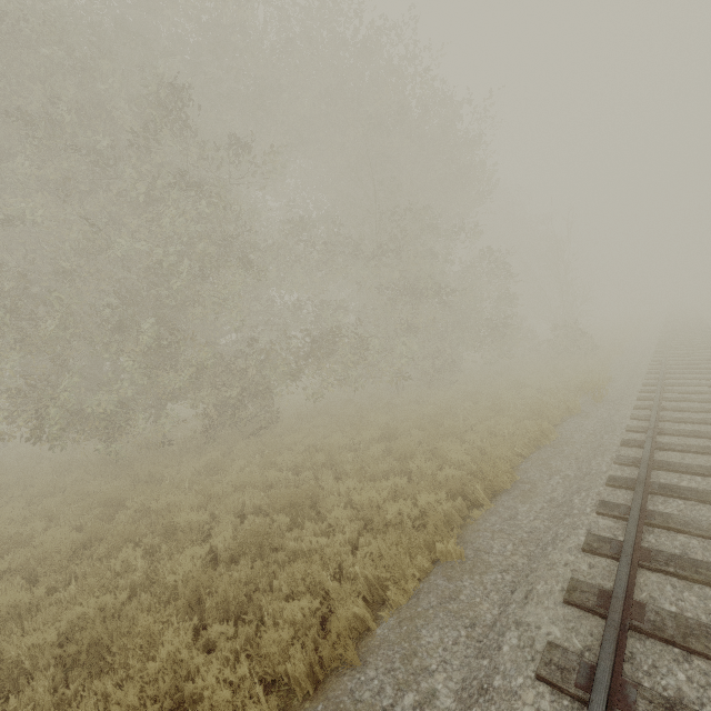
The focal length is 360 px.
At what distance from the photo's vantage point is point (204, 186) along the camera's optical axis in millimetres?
9945

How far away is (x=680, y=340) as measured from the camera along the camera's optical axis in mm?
19812

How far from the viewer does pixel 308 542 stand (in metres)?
6.12

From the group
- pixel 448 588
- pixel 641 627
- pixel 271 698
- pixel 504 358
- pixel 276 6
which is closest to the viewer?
pixel 641 627

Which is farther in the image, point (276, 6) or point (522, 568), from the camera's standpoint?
point (276, 6)

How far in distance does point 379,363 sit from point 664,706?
12.2m

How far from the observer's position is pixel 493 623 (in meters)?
3.82

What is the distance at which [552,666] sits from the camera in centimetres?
310

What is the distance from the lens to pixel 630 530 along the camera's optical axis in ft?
14.6

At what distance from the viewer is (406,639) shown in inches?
149

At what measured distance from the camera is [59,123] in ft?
29.1

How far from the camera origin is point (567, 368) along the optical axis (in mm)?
17516

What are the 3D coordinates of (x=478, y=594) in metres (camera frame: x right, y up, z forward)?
(1.46, -2.86, 4.24)

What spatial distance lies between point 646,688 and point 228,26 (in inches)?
693

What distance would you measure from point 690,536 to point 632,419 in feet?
16.6

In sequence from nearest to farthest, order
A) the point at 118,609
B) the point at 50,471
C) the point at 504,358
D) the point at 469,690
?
the point at 469,690 → the point at 118,609 → the point at 50,471 → the point at 504,358

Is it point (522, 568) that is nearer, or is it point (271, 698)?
point (271, 698)

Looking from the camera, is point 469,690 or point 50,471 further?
point 50,471

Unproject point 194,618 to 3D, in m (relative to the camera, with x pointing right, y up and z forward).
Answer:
(-2.09, -3.42, 4.63)

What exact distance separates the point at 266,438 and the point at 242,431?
1.95 m

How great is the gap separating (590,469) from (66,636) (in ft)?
29.0

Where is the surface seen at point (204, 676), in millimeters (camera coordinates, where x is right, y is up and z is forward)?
(-1574, -3351, 3717)

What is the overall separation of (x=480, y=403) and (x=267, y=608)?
10.3 m
